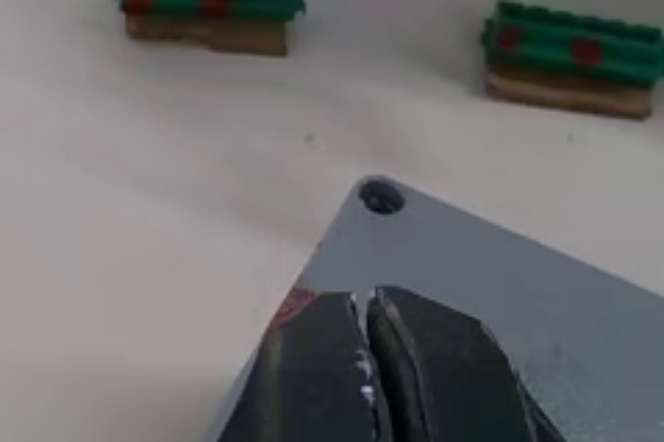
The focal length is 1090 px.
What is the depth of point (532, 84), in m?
0.266
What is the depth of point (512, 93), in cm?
26.5
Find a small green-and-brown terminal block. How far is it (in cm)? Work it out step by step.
Location: (551, 59)
Edge pixels: (570, 110), (584, 14)
Apparent span = sqrt((584 - 570)^2 + (110 - 14)^2) = 97 px
Actual span ≈ 2.3 cm
Distance from the camera = focal length * actual span / apparent span = 1090 * 2.3 / 97 = 25.8 cm
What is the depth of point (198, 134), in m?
0.249
